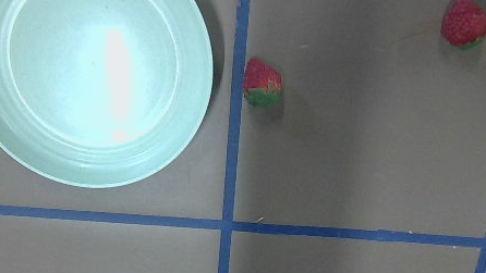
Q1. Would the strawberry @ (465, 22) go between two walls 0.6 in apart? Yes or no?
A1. No

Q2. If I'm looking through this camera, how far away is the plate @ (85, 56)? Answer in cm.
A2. The depth is 40.5 cm.

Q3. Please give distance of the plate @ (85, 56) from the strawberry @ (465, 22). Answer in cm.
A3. Close to 28.8 cm.

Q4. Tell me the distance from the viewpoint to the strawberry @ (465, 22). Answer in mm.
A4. I'd estimate 366 mm.

